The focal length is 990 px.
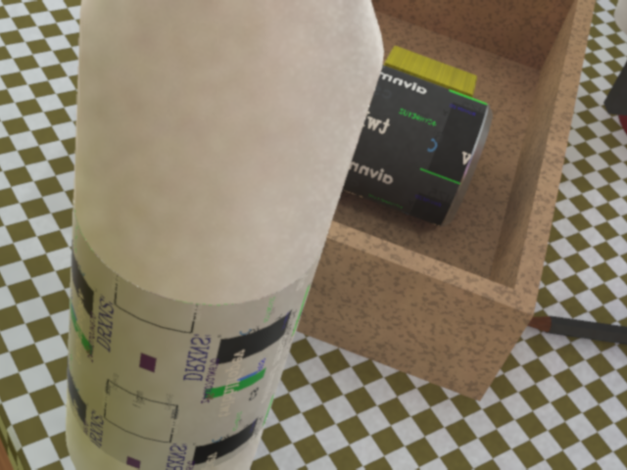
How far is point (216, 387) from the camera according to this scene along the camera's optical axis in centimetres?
35.5

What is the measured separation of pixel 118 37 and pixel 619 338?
373mm

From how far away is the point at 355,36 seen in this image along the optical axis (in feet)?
0.880

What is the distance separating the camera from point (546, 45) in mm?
681

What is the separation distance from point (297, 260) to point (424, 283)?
14.8 centimetres

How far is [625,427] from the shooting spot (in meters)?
0.511

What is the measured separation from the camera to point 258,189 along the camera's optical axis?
10.93 inches

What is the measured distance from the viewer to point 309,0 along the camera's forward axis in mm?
252

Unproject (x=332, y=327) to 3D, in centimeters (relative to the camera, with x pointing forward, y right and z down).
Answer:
(49.8, 1.0, 4.7)

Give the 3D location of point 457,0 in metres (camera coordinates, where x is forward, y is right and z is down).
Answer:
(0.678, 0.099, -0.161)

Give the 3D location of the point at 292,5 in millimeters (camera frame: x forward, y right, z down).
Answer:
(250, -5, -58)

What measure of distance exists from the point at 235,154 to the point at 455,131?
0.910 feet

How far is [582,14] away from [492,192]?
5.12 inches

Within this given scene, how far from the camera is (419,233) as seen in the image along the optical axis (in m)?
0.568

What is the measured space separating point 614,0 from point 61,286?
51.3 cm

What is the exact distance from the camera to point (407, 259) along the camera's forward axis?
1.491 ft

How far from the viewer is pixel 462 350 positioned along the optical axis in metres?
0.479

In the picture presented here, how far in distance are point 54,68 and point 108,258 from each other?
0.320 m
